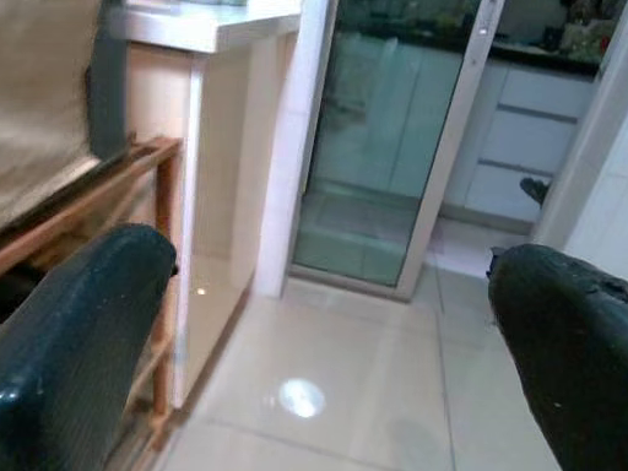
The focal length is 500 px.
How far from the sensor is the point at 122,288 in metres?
0.08

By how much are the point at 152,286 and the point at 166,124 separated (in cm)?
63.3

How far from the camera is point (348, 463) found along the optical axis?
97.6cm

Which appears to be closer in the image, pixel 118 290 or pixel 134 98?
pixel 118 290

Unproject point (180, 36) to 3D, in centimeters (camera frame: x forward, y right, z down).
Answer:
(61.2, -17.0, -25.5)

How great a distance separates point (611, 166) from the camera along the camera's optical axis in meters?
1.07

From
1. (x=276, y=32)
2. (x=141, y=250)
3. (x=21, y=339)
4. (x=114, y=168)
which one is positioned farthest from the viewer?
(x=276, y=32)

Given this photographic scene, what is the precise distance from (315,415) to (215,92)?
2.284ft

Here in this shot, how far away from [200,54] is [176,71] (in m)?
0.04

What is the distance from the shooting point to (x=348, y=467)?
3.178ft

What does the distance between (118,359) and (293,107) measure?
109.0 cm

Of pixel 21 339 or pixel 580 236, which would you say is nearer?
pixel 21 339

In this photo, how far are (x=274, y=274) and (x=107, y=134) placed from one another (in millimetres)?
837

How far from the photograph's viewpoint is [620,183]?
3.534 feet

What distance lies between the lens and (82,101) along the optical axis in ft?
1.49

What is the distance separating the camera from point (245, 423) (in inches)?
39.74

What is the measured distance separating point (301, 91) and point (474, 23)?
0.42 metres

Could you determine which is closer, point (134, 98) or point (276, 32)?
point (134, 98)

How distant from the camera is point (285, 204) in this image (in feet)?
4.01

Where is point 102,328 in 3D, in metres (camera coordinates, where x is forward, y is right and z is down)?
(0.070, -0.030, 0.013)

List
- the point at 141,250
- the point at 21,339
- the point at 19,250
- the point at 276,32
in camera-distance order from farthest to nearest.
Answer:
1. the point at 276,32
2. the point at 19,250
3. the point at 141,250
4. the point at 21,339

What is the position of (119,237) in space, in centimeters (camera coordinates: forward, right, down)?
(8.4, -3.4, 0.0)

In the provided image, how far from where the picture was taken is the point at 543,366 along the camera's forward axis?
0.09m
